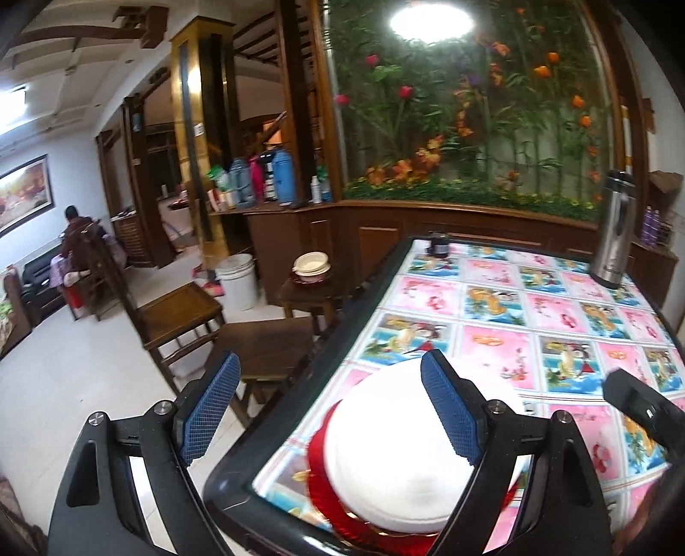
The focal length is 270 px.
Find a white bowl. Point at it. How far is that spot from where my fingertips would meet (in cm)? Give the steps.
Where the fingertips would meet: pixel (328, 348), depth ≈ 13.1 cm
White bowl: pixel (312, 261), depth ≈ 118.5 cm
Ahead = object depth − fingertip depth = 118.5 − 13.1 = 105.4 cm
Right of the fingertips ≈ -7.4 cm
Down from the fingertips ≈ -11.7 cm
Distance = √(ahead² + right² + down²) = √(105.4² + (-7.4)² + (-11.7)²) = 106.3 cm
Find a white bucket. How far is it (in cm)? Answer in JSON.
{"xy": [236, 271], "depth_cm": 183.8}
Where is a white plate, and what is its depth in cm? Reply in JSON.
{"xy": [388, 418], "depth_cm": 18.3}
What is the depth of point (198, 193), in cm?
194.6
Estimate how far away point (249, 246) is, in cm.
217.8
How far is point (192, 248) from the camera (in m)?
3.646
